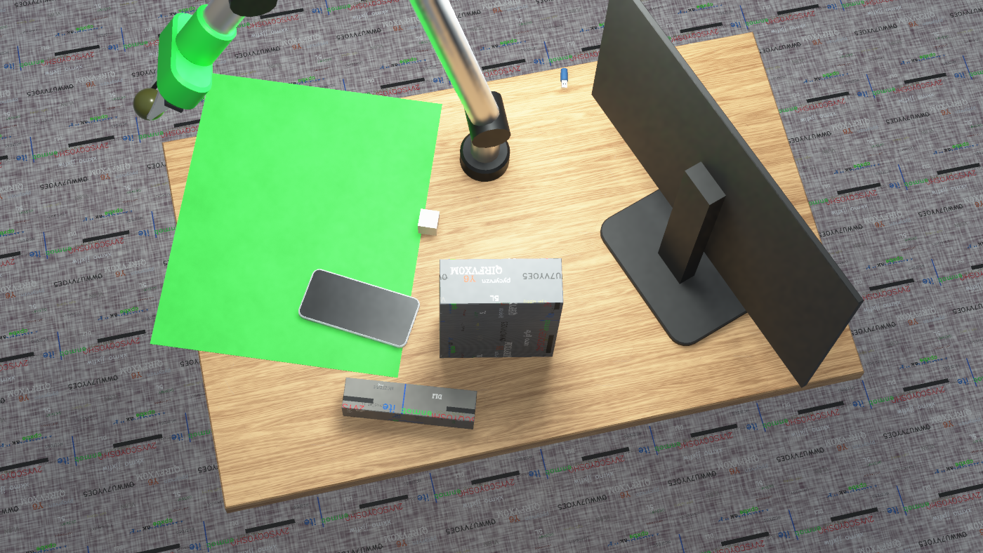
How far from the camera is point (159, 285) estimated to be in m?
3.23

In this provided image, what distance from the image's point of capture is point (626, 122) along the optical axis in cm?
223.1

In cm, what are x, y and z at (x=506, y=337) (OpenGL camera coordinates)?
(2.0, -8.1, -217.2)

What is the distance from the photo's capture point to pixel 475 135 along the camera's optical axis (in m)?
2.21

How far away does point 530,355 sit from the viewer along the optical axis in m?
2.24

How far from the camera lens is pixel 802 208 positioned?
2348 mm

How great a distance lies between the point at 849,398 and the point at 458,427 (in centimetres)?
123.2

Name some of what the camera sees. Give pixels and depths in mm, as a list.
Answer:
- plug (564,78): 2401 mm
- block (428,222): 2292 mm

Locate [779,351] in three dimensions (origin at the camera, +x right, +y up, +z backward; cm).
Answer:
(38.0, -9.8, -215.1)

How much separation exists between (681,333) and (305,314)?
20.50 inches

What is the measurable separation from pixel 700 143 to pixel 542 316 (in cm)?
29.9

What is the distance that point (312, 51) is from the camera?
3438mm

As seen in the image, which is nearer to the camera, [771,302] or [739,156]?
[739,156]

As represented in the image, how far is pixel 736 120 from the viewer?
7.865 feet

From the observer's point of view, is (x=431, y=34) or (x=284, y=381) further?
(x=284, y=381)

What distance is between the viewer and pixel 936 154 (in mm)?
3395

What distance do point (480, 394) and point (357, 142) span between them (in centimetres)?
42.1

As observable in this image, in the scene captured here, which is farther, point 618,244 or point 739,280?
point 618,244
